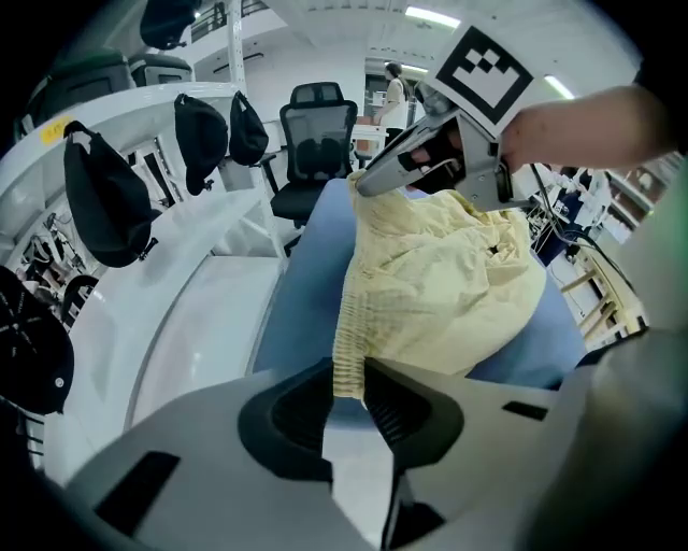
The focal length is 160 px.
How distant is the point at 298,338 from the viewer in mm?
181

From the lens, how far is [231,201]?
1.711ft

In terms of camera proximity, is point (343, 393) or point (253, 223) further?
point (253, 223)

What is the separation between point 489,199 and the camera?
0.119 m

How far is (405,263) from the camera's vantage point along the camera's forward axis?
174 mm

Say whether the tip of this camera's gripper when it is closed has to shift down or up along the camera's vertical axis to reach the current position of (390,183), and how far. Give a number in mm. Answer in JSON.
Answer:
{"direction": "up", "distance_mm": 146}

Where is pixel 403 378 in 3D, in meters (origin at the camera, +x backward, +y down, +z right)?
(-0.077, 0.053, 0.031)

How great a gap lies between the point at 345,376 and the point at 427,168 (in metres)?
0.184

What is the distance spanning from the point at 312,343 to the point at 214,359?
2.365ft

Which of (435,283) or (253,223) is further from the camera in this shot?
(253,223)

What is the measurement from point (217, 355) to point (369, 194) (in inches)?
33.08

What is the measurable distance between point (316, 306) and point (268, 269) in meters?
0.795

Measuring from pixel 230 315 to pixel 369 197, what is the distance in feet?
2.764

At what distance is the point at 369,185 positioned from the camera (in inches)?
6.05

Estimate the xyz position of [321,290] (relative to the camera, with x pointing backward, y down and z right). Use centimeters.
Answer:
(-22.5, 1.5, -3.4)

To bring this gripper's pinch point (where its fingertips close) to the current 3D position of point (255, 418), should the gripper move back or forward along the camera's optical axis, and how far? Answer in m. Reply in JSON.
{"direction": "back", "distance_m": 0.066}

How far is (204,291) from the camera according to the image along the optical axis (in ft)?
2.544

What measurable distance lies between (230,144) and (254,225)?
1.438 feet

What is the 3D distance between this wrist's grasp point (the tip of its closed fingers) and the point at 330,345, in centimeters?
7.4

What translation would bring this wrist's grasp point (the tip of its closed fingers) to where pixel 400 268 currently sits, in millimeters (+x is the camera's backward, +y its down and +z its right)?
(-60, -65, 50)

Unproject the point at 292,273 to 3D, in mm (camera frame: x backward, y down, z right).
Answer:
(-243, -8, -82)

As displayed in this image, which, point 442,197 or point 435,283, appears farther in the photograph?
point 442,197

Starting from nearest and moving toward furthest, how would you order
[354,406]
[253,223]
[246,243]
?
1. [354,406]
2. [253,223]
3. [246,243]

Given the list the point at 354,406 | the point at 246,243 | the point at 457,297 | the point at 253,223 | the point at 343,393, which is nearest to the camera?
the point at 343,393

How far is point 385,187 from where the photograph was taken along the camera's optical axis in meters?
0.147

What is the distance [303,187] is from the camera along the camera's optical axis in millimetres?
1004

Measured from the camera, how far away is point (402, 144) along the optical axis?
11.8 centimetres
